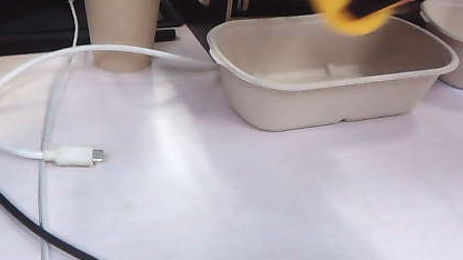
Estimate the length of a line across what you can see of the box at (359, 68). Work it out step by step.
Real size ≈ 17.4 cm
Edge pixels: (220, 78), (457, 62)
Size in the image = √((457 - 220)² + (78 - 62)²) = 238 px
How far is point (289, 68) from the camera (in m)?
0.45
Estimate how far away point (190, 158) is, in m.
0.35
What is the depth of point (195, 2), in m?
0.49
